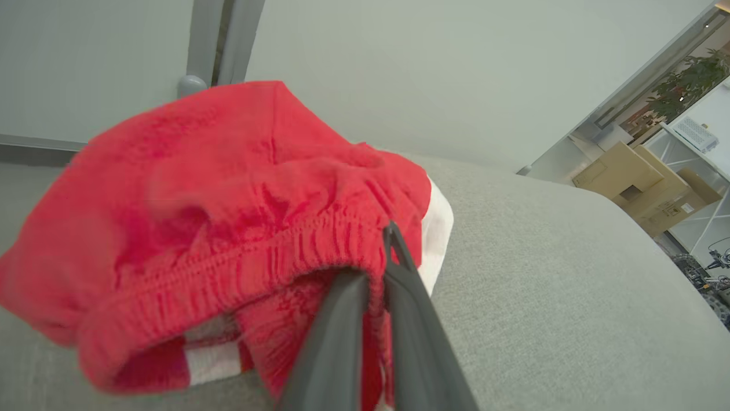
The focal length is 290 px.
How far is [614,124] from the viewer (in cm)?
333.2

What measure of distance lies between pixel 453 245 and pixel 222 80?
427 millimetres

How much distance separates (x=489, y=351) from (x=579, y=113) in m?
0.924

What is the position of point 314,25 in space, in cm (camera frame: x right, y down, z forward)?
(-7.6, -27.4, 42.5)

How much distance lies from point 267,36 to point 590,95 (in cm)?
85.3

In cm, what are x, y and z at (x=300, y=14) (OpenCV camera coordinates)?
(-9.4, -27.8, 40.8)

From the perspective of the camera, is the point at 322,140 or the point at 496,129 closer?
the point at 322,140

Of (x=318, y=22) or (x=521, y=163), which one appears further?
(x=521, y=163)

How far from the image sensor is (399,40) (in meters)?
0.485

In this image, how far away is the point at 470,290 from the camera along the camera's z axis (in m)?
0.220

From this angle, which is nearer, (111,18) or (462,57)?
(111,18)

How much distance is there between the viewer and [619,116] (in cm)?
334.4

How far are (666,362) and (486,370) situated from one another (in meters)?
0.283

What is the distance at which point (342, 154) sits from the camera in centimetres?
13.6

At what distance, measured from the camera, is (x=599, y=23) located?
22.74 inches

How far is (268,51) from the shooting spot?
1.423 feet

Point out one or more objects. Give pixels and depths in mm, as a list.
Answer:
- seat (545,286): 272 mm

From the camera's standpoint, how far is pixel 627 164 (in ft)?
5.834
